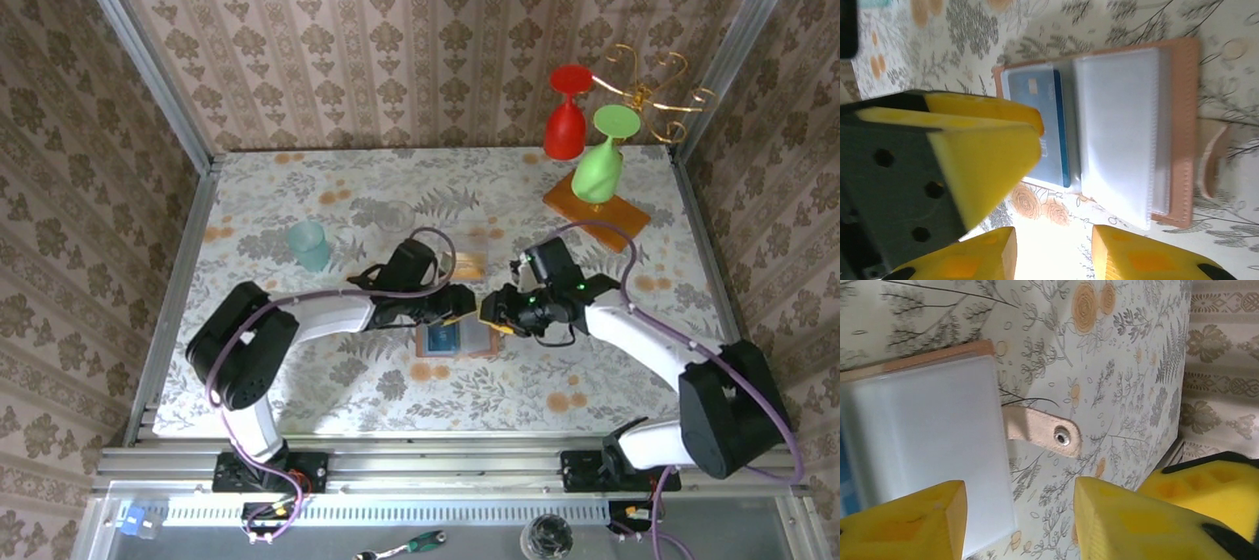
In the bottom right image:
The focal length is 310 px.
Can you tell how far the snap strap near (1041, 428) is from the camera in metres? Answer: about 0.170 meters
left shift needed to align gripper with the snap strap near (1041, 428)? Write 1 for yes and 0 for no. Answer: 0
